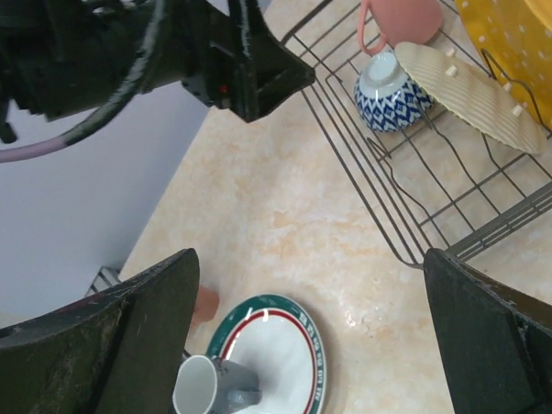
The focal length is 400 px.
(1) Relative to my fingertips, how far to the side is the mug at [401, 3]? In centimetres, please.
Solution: Right by 10.3 centimetres.
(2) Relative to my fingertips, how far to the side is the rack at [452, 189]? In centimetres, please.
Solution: Right by 15.8 centimetres.
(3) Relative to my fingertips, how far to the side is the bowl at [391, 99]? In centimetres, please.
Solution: Right by 8.9 centimetres.
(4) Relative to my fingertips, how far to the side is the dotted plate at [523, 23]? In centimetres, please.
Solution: Right by 16.9 centimetres.
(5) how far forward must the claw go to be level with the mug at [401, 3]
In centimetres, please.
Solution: 42.2 centimetres.
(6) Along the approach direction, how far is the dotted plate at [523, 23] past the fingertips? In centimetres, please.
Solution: 23.8 centimetres.
